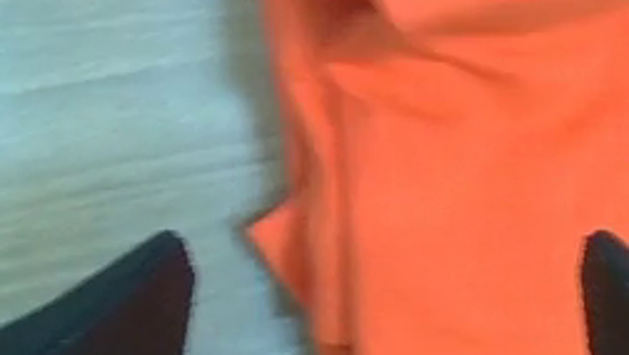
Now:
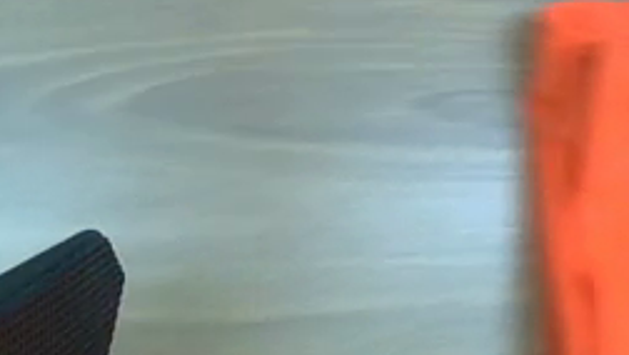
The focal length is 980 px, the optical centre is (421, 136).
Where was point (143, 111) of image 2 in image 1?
out of view
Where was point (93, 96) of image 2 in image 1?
out of view
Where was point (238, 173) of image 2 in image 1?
out of view
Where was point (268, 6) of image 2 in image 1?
out of view
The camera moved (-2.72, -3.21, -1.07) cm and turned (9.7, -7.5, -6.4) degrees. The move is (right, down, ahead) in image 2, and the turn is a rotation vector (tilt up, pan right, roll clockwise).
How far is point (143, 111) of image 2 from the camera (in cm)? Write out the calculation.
Match in image 1: out of view, so can't triangulate
Estimated depth ≈ 30.3 cm
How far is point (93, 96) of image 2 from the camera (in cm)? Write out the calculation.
Match in image 1: out of view, so can't triangulate
Estimated depth ≈ 29.8 cm
